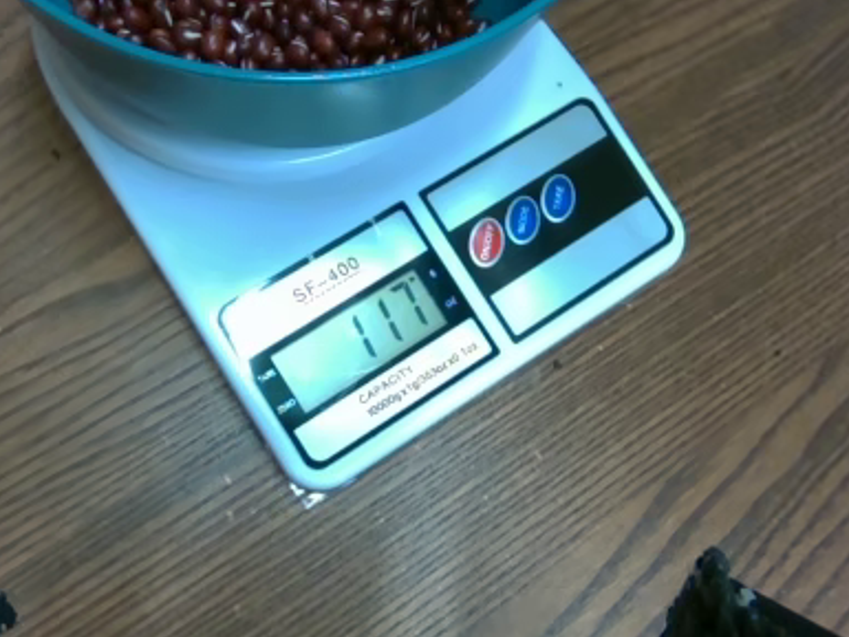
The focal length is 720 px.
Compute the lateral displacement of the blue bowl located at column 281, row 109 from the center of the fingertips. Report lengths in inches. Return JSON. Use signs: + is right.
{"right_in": -0.5}
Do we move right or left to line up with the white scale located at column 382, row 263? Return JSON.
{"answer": "right"}
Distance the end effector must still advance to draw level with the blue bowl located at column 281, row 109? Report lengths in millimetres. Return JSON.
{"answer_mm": 92}
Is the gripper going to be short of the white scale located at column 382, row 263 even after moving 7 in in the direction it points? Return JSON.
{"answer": false}
